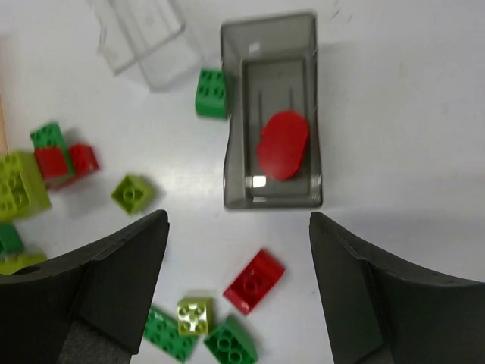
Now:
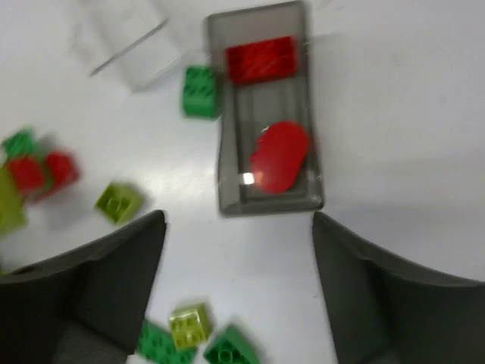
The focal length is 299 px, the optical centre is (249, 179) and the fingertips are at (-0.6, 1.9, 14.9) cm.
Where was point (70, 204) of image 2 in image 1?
[90, 192]
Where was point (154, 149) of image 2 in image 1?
[168, 146]
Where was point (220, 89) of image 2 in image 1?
[231, 92]
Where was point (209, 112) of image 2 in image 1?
[220, 113]
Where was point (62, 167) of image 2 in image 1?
[84, 158]
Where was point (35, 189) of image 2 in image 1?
[59, 177]
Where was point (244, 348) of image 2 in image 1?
[243, 337]
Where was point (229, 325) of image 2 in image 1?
[230, 315]
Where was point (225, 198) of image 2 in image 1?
[231, 192]
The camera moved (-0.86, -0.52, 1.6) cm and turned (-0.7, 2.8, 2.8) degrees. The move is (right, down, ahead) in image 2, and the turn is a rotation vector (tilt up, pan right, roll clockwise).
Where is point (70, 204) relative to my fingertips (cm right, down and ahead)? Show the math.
In image 1: (90, 192)
Lens distortion: small
With the camera's turn undone = (90, 192) rotated by (0.7, -2.8, -2.8) degrees = (72, 197)
Shift in y = 197 - 204 = -7 px, too small to triangulate
Estimated depth: about 31.6 cm
Right of the camera: about -19.1 cm
Down from the camera: about 2.6 cm
From the fingertips = (right, down, depth) - fingertips = (-19.1, 2.6, 31.6) - (-0.6, 1.9, 14.9) = (-18.5, 0.7, 16.7) cm
Between the fingers? no
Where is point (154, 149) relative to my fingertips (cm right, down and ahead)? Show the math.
In image 1: (168, 146)
Lens distortion: small
With the camera's turn undone = (168, 146) rotated by (0.7, -2.8, -2.8) degrees = (150, 146)
Shift in x = 150 - 154 = -4 px, too small to triangulate
Estimated depth: about 30.3 cm
Right of the camera = (x - centre x) * depth / focal length = (154 - 249) * 30.3 / 299 = -9.6 cm
Down from the camera = (y - centre y) * depth / focal length = (149 - 179) * 30.3 / 299 = -3.0 cm
From the fingertips = (right, down, depth) - fingertips = (-9.6, -3.0, 30.3) - (-0.6, 1.9, 14.9) = (-9.0, -4.9, 15.4) cm
Between the fingers? no
